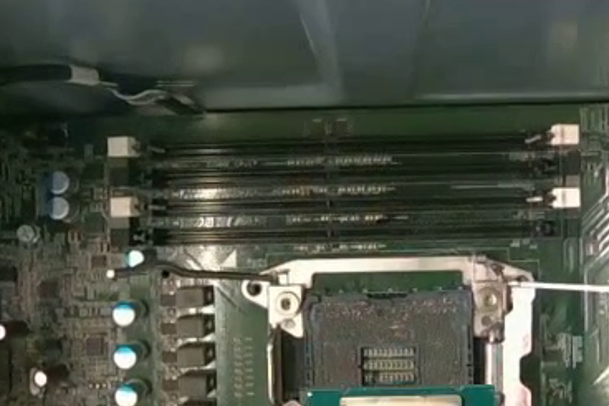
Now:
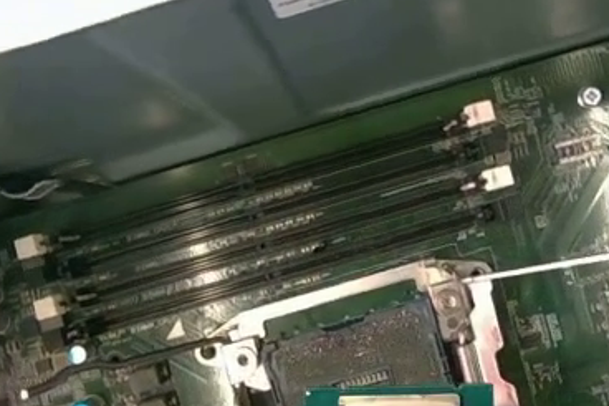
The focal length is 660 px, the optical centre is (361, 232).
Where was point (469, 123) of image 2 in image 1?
[552, 141]
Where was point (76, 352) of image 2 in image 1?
[134, 256]
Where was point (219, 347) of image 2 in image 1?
[265, 286]
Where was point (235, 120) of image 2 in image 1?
[346, 81]
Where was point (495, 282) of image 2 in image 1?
[538, 292]
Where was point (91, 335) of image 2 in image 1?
[154, 244]
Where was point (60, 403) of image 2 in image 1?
[104, 299]
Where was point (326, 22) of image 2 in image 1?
[485, 11]
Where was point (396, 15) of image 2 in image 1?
[542, 22]
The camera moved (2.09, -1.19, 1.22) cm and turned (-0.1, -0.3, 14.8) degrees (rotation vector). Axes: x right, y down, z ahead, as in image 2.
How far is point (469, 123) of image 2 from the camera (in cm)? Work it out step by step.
In image 1: (552, 141)
Lens distortion: small
Corrected for the turn = (552, 141) rotated by (0.1, 0.3, -14.8) degrees = (526, 93)
Disparity in x = 526 − 469 = 57 px
Pixels from centre = 526 − 361 = 165 px
Depth = (focal length × move right − pixels from centre × move ahead) / disparity = (660 × 2.09 − 165 × 1.22) / 57 = (1379.4 − 201.3) / 57 = 1178.1 / 57 = 20.7 cm
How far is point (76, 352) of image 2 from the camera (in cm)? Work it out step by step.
In image 1: (134, 256)
Lens distortion: small
Corrected for the turn = (134, 256) rotated by (0.1, 0.3, -14.8) degrees = (151, 311)
Disparity in x = 151 − 76 = 75 px
Pixels from centre = 151 − 361 = -210 px
Depth = (focal length × move right − pixels from centre × move ahead) / disparity = (660 × 2.09 − (-210) × 1.22) / 75 = (1379.4 − (-256.2)) / 75 = 1635.6 / 75 = 21.8 cm
